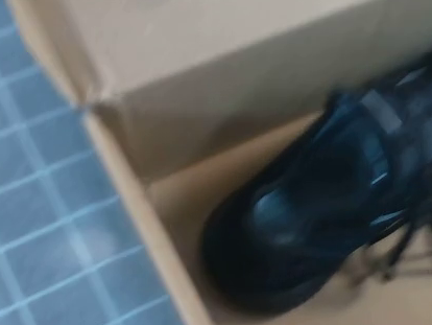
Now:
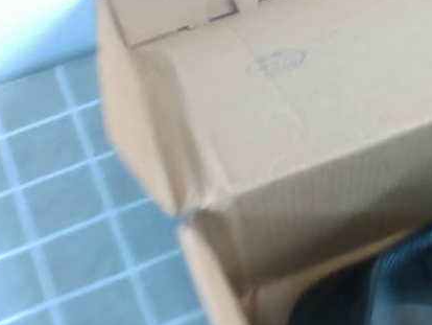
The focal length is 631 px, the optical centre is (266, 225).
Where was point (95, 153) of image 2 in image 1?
[2, 76]
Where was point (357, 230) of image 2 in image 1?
[224, 128]
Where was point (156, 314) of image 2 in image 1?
[65, 205]
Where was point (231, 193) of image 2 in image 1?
[121, 91]
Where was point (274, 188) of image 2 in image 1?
[154, 87]
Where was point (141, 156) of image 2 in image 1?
[49, 63]
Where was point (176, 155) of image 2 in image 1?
[76, 64]
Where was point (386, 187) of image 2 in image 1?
[241, 90]
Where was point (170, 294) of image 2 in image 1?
[77, 190]
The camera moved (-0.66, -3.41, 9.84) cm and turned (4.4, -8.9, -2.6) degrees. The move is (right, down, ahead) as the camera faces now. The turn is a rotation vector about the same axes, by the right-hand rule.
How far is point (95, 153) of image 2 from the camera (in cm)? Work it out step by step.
In image 1: (2, 76)
Lens distortion: small
Without the rotation = (2, 76) rotated by (-4.4, 8.9, 2.6) degrees = (119, 124)
Shift in y = 124 - 153 = -29 px
Pixels from centre = 124 - 225 = -101 px
Depth = (focal length · move down - pixels from centre · move ahead) / shift = (631 · (-3.41) - (-101) · 9.84) / (-29) = (-2151.71 - (-993.84)) / (-29) = -1157.87 / (-29) = 39.9 cm
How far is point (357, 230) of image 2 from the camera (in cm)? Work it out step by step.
In image 1: (224, 128)
Lens distortion: small
Without the rotation = (224, 128) rotated by (-4.4, 8.9, 2.6) degrees = (326, 177)
Shift in y = 177 - 230 = -53 px
Pixels from centre = 177 - 225 = -48 px
Depth = (focal length · move down - pixels from centre · move ahead) / shift = (631 · (-3.41) - (-48) · 9.84) / (-53) = (-2151.71 - (-472.32)) / (-53) = -1679.39 / (-53) = 31.7 cm
